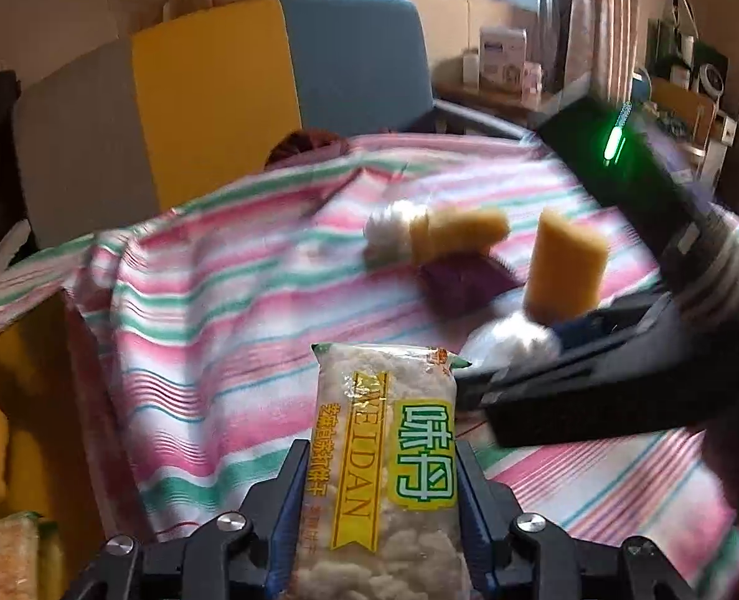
**Question:** What's the distance between the spot at x=398, y=193 and the spot at x=342, y=462? [centimeters] Roughly is fine.
**Answer:** 37

**Question:** How far away does the spot at x=398, y=193 sit from the point where this was shot? [centimeters] Roughly is fine.
**Answer:** 42

**Question:** Could you tell me how far apart the spot at x=668, y=341 and the spot at x=215, y=96 really are? [centimeters] Roughly is fine.
**Answer:** 94

**Question:** What's the depth to the spot at x=668, y=341? [centimeters] Roughly is fine.
**Answer:** 8

**Question:** camera-to-spot at x=458, y=286 minus camera-to-spot at x=342, y=462? [centimeters] Roughly is fine.
**Answer:** 15

**Question:** distance from camera to the spot at x=215, y=96? [centimeters] Roughly is fine.
**Answer:** 75

**Question:** How far would I have to move to get from the spot at x=458, y=286 to the spot at x=283, y=455 in a straight line? [centimeters] Roughly is fine.
**Answer:** 15

